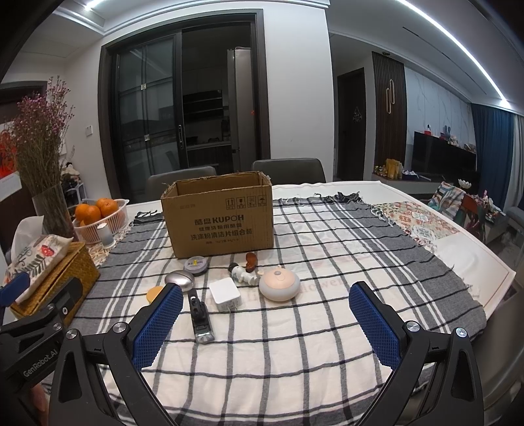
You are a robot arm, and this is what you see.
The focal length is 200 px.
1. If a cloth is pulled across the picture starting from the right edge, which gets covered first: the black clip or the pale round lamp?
The pale round lamp
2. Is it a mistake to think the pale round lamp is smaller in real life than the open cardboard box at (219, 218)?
No
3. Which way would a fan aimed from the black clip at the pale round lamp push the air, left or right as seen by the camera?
Right
